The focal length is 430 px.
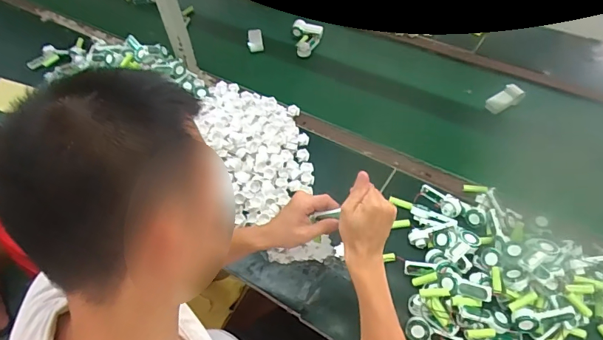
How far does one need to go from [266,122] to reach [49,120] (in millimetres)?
705

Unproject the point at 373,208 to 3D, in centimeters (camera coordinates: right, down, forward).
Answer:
(10.1, 5.4, 60.8)

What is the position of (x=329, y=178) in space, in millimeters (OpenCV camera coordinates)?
(65, 20, 992)

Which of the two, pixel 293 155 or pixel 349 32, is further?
pixel 349 32

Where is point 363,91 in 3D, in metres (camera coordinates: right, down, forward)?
(0.176, -0.225, 1.233)

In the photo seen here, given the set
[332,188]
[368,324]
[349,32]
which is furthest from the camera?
[349,32]

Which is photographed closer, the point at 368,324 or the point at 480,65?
the point at 368,324

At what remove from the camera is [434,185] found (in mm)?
944

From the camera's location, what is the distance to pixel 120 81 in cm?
38.2

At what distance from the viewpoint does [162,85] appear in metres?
0.404

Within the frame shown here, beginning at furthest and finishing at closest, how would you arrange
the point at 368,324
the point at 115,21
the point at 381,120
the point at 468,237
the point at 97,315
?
the point at 115,21 > the point at 381,120 > the point at 468,237 > the point at 368,324 > the point at 97,315

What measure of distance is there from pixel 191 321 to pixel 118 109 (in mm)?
353

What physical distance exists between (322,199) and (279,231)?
8.2cm

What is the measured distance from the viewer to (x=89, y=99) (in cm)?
35.9

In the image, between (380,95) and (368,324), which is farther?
(380,95)

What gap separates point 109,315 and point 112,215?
9.7cm

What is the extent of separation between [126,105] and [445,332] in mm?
628

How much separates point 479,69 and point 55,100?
3.684 feet

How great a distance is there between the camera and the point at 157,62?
116.6 centimetres

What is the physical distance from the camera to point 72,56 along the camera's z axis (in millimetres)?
1380

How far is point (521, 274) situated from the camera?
73.4 centimetres

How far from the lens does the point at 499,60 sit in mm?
1262

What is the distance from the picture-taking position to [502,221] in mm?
860
